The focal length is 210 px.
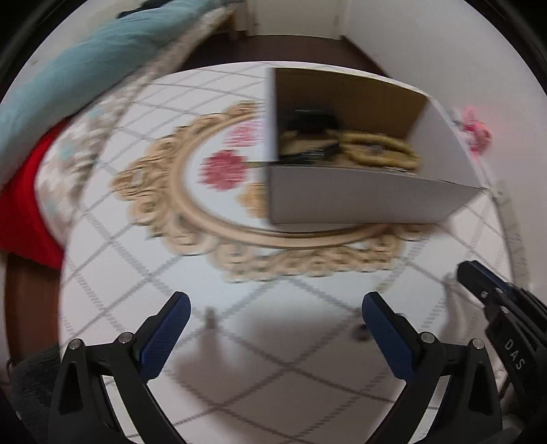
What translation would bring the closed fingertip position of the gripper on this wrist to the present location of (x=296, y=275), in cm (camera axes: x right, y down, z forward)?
(1.6, -0.4, 1.8)

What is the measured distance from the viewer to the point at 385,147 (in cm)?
19.2

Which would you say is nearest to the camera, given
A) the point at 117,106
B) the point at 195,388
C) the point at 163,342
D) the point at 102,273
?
the point at 163,342

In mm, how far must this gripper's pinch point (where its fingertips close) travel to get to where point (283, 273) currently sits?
20

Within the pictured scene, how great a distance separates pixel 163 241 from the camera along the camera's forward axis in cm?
15.5

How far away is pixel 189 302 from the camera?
0.108 metres

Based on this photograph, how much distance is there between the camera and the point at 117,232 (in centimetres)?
15.7

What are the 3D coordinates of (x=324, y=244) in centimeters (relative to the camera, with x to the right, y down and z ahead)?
(3.8, 0.9, 15.7)

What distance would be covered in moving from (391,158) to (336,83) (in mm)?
97

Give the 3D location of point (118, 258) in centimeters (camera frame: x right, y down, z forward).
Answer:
(-14.1, 2.4, 14.8)

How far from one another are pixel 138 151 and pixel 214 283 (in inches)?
7.14

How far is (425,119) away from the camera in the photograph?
0.524 feet

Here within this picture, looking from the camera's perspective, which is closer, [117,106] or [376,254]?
[376,254]

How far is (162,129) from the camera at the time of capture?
206 millimetres

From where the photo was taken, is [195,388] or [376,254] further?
[376,254]

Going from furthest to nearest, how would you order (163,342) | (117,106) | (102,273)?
(117,106)
(102,273)
(163,342)

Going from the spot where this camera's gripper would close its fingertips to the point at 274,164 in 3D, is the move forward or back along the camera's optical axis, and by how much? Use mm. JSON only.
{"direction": "back", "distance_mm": 32}

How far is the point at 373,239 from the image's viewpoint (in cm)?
15.9

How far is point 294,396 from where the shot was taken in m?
0.115

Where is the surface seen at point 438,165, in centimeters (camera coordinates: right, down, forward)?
(16.5, -6.8, 15.7)

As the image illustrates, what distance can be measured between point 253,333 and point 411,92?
0.858 feet

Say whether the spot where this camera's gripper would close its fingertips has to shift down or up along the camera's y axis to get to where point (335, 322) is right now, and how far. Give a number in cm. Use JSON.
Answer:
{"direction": "down", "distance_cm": 3.0}

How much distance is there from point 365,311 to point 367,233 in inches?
3.06

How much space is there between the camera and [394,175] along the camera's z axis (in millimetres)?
100

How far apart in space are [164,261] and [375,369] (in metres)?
0.186

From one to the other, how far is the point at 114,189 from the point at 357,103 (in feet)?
0.882
